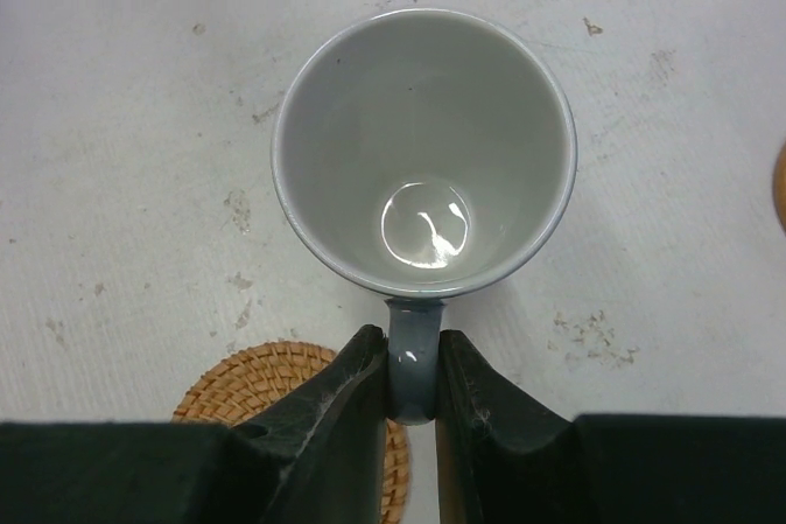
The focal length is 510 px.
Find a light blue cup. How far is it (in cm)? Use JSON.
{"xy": [422, 158], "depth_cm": 15.1}
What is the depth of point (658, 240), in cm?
22.7
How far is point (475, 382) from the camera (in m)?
0.10
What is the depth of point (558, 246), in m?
0.23
